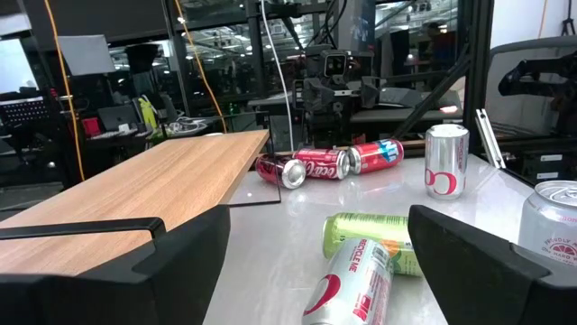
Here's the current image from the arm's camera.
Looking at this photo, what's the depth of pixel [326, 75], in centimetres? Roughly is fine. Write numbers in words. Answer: Sixty centimetres
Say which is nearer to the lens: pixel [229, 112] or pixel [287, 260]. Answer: Pixel [287, 260]
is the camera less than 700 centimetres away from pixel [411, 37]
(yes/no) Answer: Yes
